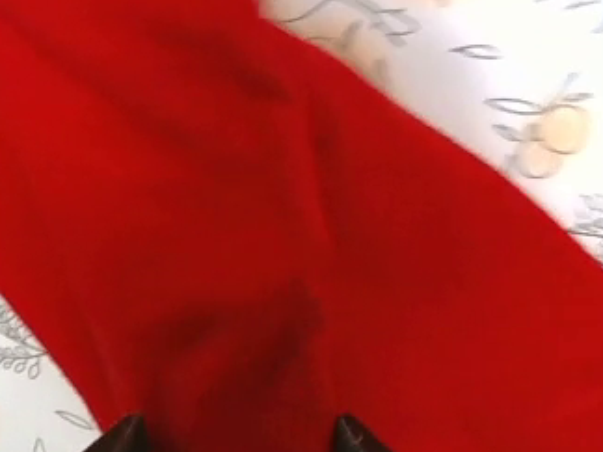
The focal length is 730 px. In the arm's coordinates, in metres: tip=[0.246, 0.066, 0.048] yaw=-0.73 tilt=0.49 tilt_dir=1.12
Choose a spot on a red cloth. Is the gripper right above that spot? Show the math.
Red cloth: at (23, 90)
Spot straight below the gripper: (251, 387)
Offset right in the image ~ -0.050 m
Offset up in the image ~ 0.064 m
Image right, in the arm's axes = (cos(yaw), sin(yaw)) = (cos(-0.73), sin(-0.73)) = (0.745, -0.667)
Image up, in the arm's axes = (-sin(yaw), cos(yaw)) = (0.667, 0.745)
Move = offset right * image right + offset up * image up = -0.050 * (0.745, -0.667) + 0.064 * (0.667, 0.745) = (0.005, 0.081) m
New position = tip + move = (0.246, 0.066) + (0.005, 0.081) = (0.251, 0.147) m
Length of the move = sqrt(0.005**2 + 0.081**2) = 0.081 m
Lined up (within 0.02 m)? 0.081 >= 0.02, so no
